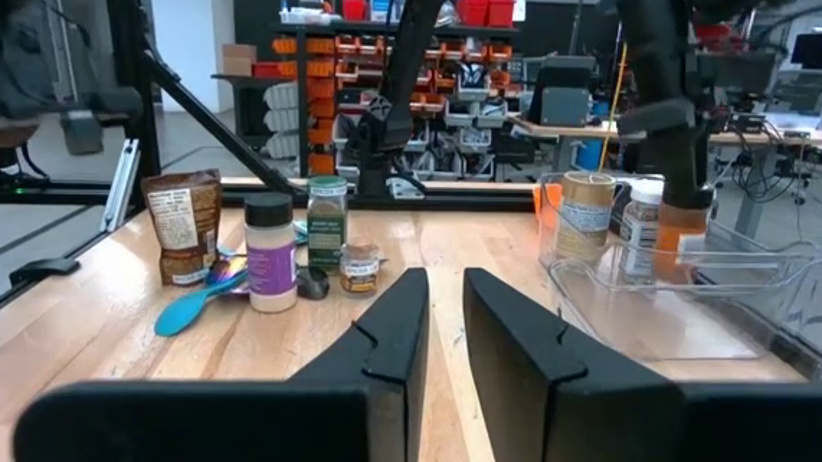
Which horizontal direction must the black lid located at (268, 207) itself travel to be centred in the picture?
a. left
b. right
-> b
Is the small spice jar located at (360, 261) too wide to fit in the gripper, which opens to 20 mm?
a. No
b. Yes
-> b
